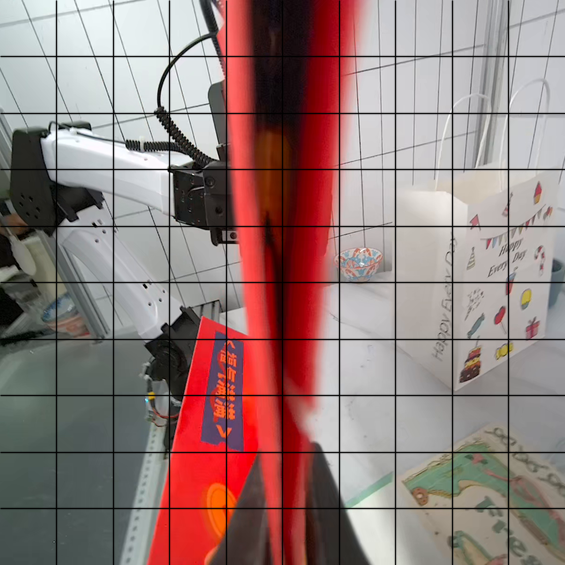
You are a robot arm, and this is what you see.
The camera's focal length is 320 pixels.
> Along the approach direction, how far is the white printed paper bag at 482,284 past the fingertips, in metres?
Depth-wise, along the approach, the white printed paper bag at 482,284 lies in front of the fingers by 0.320 metres.
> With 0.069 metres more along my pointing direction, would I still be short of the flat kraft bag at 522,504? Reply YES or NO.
YES
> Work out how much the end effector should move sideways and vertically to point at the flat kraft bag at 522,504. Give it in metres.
Along its own axes, the gripper should go toward the flat kraft bag at 522,504 by 0.251 metres to the right and 0.262 metres down.
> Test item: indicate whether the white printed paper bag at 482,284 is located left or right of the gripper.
Relative to the end effector, the white printed paper bag at 482,284 falls on the right.
